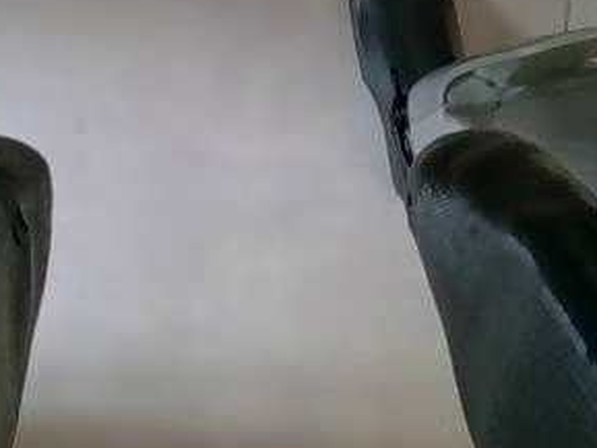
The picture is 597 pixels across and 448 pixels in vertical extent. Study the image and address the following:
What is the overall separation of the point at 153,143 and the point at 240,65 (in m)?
0.086

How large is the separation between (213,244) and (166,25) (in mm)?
165

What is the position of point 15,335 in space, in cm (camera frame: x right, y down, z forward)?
(-2.8, 1.1, 8.3)

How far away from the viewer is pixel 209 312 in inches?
25.39

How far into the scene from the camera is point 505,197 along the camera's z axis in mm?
84

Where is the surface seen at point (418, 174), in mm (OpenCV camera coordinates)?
(14, -6, 104)

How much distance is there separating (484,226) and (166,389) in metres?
0.606

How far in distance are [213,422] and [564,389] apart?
0.623 meters

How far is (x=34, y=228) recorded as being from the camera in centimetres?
9.0

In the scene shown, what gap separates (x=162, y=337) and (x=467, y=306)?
1.901 ft

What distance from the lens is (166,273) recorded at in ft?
2.087

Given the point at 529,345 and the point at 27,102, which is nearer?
the point at 529,345

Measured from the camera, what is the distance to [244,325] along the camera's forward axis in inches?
25.49

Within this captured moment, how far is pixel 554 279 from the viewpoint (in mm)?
73

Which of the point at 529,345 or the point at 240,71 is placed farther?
the point at 240,71

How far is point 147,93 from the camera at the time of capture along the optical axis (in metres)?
0.595

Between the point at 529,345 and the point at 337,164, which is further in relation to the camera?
the point at 337,164

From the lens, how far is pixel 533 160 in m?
0.089

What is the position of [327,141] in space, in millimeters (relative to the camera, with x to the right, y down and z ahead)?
(20, -60, 607)

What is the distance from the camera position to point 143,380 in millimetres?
662

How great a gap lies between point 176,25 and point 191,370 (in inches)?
10.41
